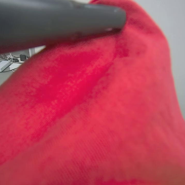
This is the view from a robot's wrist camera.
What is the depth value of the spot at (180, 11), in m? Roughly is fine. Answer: Maybe 0.45 metres.
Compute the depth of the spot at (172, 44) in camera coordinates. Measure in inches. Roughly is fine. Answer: Roughly 20 inches.
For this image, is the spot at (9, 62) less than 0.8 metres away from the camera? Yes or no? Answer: no
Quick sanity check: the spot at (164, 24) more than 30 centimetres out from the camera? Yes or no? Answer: yes
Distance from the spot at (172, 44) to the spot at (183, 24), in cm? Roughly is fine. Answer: That's roughly 7 centimetres.
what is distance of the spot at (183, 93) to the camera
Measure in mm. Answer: Around 600 millimetres.
